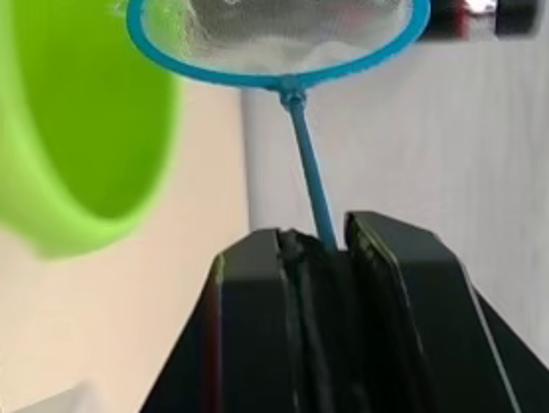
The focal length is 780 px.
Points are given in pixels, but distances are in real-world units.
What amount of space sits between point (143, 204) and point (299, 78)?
0.297ft

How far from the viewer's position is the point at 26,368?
1.090ft

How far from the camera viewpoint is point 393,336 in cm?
6.6

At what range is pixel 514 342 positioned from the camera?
67 mm

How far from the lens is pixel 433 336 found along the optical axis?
0.212ft

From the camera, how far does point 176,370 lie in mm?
66

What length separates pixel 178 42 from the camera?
0.187 m

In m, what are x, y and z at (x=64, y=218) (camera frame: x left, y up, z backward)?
(0.060, -0.003, -0.219)

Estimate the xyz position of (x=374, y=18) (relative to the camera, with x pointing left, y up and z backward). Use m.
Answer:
(-0.024, 0.045, -0.189)

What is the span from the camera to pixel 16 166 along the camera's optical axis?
200 millimetres

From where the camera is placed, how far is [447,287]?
0.070 m

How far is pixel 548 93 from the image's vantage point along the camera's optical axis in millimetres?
577

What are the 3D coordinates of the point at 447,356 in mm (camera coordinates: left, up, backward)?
(-14, -12, -63)
